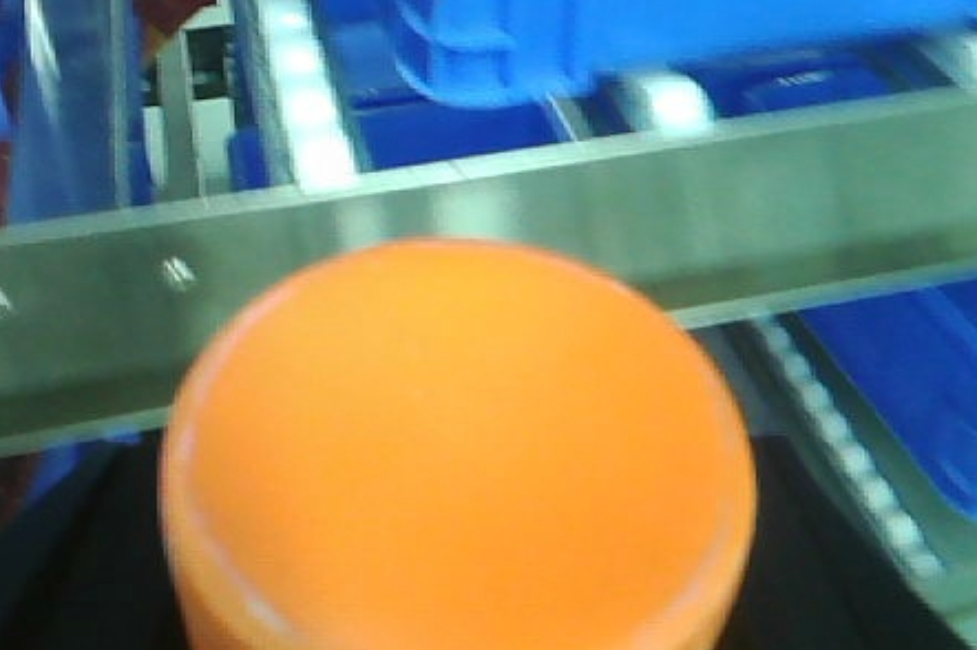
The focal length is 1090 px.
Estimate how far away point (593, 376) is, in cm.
8.8
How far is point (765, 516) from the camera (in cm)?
9.4
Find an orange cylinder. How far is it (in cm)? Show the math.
Pixel: (456, 467)
Edge pixels: (160, 508), (754, 508)
Size in the image = 754 - 160 = 594 px
True size: about 4.5 cm
Depth = focal length * true size / size in the image = 1090 * 4.5 / 594 = 8.3 cm
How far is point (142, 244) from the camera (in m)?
0.343
